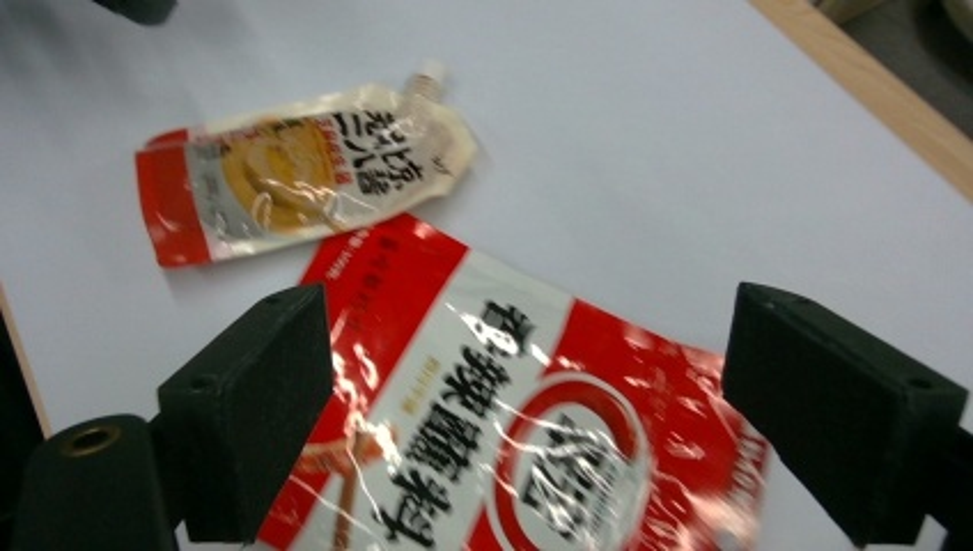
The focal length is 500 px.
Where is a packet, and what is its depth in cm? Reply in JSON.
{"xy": [287, 175], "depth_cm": 23.8}
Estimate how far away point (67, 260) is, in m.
0.229
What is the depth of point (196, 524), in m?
0.066
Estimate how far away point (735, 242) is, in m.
0.282
